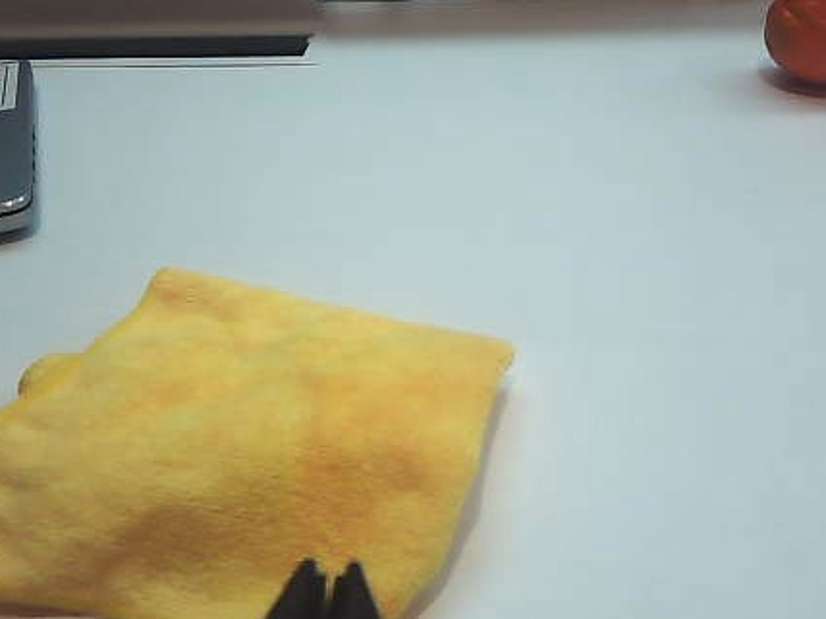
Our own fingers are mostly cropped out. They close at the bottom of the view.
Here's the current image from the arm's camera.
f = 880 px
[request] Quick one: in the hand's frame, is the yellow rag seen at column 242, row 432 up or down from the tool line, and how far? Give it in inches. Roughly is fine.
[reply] Down: 4in.
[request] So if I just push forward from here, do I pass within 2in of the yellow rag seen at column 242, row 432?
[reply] No.
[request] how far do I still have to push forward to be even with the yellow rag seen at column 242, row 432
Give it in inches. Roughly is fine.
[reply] 6in.
